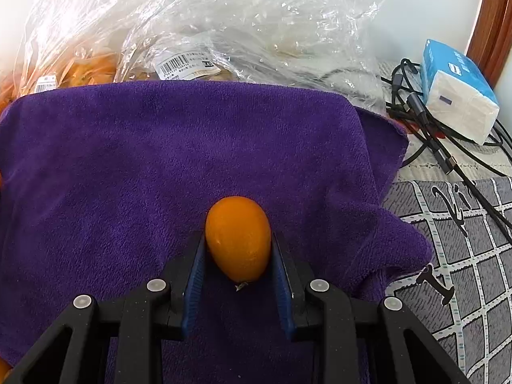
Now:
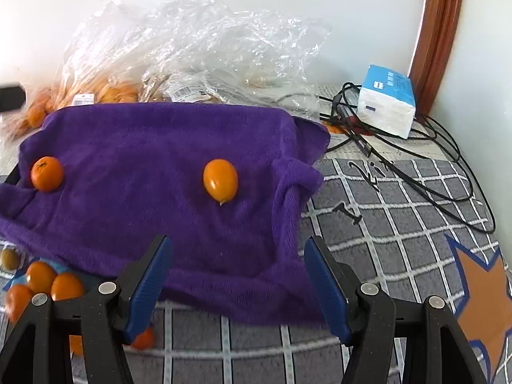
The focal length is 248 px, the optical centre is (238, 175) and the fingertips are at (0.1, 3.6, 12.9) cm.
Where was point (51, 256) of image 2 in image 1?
out of view
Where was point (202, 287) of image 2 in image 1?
out of view
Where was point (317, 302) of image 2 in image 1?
out of view
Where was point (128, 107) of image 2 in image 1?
[95, 91]
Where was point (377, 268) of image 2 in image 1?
[460, 366]
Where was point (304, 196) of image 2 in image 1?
[391, 275]
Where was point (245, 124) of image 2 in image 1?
[280, 117]
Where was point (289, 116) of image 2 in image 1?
[351, 107]
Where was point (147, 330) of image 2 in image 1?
out of view
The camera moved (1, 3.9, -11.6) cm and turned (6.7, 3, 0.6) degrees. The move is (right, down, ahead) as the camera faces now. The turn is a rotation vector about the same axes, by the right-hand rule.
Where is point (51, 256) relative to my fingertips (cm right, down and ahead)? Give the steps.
Match in image 1: out of view, so can't triangulate
Estimated depth ≈ 16.3 cm
Right of the camera ≈ -16.4 cm
Down from the camera ≈ 7.1 cm
From the fingertips = (right, down, depth) - fingertips = (-16.4, 7.1, 16.3) - (0.1, 3.6, 12.9) = (-16.5, 3.5, 3.4) cm
Is that point where the fingertips would close? no
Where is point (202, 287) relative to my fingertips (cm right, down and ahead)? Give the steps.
Match in image 1: out of view, so can't triangulate
Estimated depth ≈ 14.6 cm
Right of the camera ≈ -2.3 cm
Down from the camera ≈ 7.2 cm
From the fingertips = (right, down, depth) - fingertips = (-2.3, 7.2, 14.6) - (0.1, 3.6, 12.9) = (-2.4, 3.6, 1.7) cm
Is that point where the fingertips would close? no
